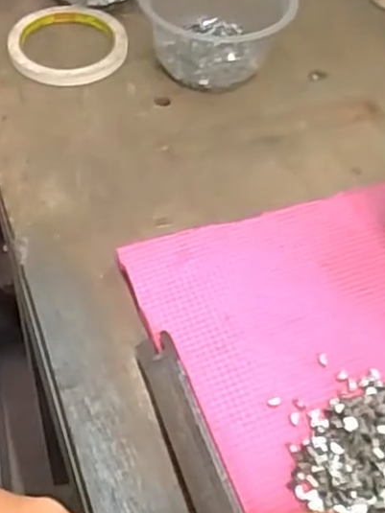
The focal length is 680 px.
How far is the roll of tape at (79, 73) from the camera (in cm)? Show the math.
Opposite edges: (6, 46), (128, 46)
Real size ≈ 10.0 cm
Size in pixels = 128 − 6 = 122 px
Distance = focal length × real size ÷ size in pixels = 680 × 10.0 ÷ 122 = 55.7 cm
